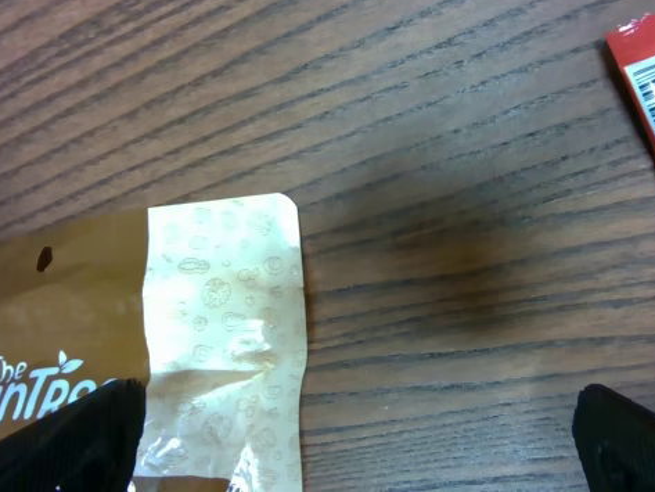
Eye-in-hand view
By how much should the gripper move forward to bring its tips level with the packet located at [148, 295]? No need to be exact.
5 centimeters.
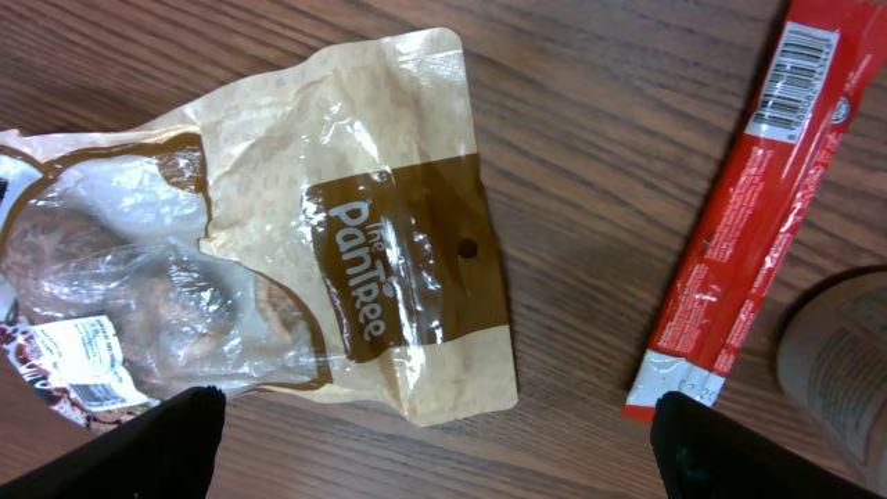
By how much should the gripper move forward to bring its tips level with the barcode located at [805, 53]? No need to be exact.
7 centimeters.
